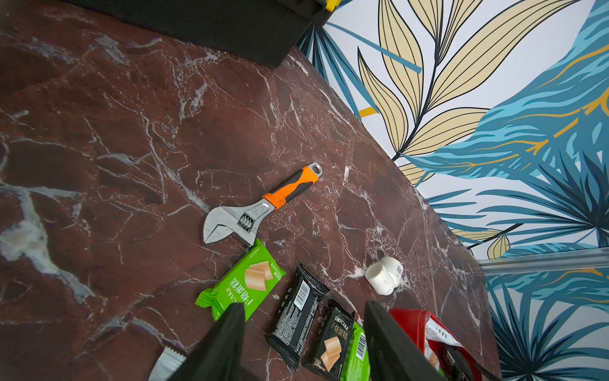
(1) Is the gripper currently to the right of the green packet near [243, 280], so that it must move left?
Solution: yes
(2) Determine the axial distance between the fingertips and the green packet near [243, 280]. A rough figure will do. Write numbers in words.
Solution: nine centimetres
